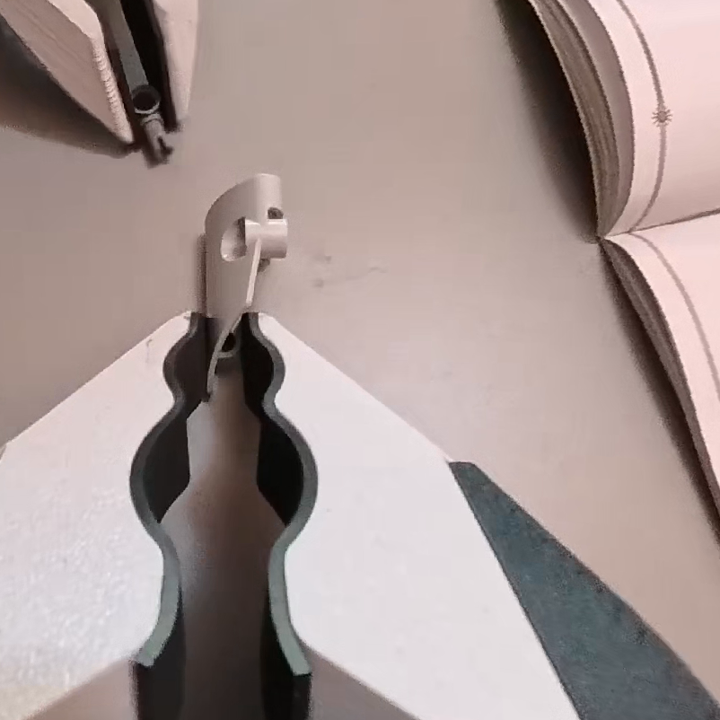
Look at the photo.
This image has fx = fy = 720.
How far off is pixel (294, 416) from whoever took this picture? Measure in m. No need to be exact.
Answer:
The camera is 0.10m from pixel (294, 416).
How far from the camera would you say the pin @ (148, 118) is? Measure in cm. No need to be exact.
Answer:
That's 16cm.
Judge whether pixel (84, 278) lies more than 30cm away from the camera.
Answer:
no
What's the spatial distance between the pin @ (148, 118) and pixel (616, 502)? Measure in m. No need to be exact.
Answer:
About 0.13m, straight-line.
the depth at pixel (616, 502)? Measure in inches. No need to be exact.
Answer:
Looks like 6in.
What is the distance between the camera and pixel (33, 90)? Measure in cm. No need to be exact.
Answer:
Maybe 16cm.
